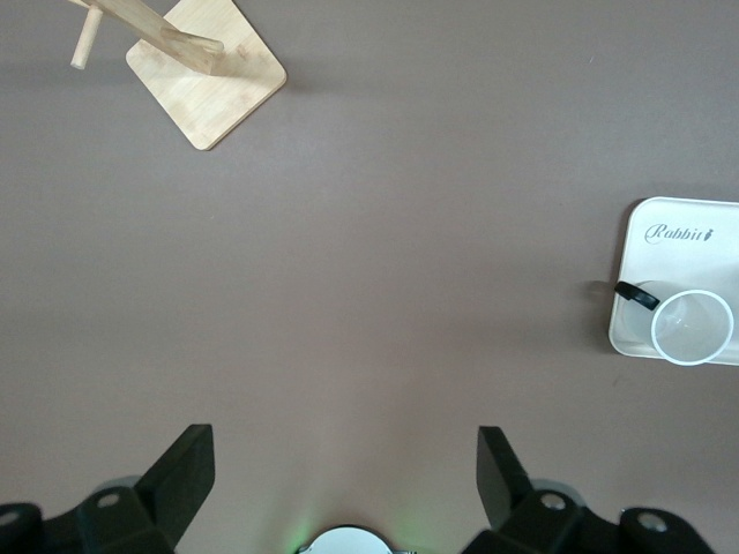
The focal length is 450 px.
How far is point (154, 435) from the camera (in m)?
0.70
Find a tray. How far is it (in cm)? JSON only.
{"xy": [681, 239], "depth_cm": 60.0}
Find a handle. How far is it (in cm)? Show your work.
Position in the image: (625, 289)
Edge pixels: (616, 285), (656, 305)
Size in the image = √((656 - 616)² + (305 - 285)²) = 45 px
Physical size ≈ 5.3 cm
Depth = focal length × physical size / size in the image = 450 × 5.3 / 45 = 53.0 cm
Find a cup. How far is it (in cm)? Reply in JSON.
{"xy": [686, 322], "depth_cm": 61.7}
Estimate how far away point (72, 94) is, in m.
0.61
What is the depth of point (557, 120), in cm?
58.3
